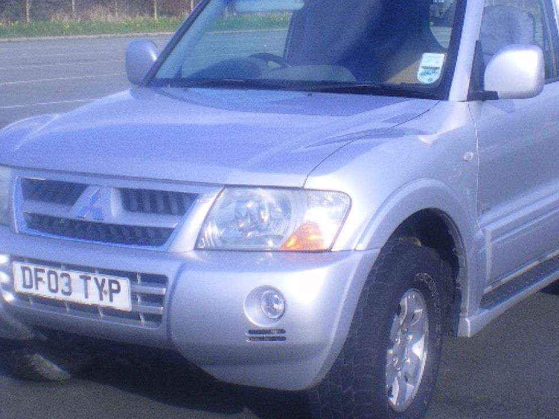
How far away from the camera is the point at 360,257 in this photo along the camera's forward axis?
4.05m

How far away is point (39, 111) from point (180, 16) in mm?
45108

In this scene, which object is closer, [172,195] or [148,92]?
[172,195]

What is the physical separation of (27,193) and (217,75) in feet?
4.85

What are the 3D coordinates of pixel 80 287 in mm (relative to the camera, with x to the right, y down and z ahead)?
(-713, 279, 4192)

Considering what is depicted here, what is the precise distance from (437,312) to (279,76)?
145 centimetres

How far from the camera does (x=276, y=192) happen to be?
406 cm

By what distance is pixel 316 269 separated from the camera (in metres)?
3.94

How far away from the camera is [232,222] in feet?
13.3

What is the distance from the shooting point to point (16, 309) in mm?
4394

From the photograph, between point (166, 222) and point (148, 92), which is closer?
point (166, 222)

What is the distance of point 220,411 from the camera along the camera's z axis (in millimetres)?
4881

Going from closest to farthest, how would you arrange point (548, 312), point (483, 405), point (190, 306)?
point (190, 306)
point (483, 405)
point (548, 312)

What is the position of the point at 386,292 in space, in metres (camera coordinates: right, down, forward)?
(0.38, 0.30, 4.18)

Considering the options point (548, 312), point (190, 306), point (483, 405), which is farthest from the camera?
point (548, 312)

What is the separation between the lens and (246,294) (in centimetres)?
392

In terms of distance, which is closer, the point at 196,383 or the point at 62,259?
the point at 62,259

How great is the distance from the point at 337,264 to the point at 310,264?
0.31 feet

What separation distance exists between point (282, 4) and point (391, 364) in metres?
2.23

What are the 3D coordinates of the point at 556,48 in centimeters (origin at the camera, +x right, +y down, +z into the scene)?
(145, -84, 604)

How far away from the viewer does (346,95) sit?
16.6 feet

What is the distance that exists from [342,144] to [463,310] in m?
1.03

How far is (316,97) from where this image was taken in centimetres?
506
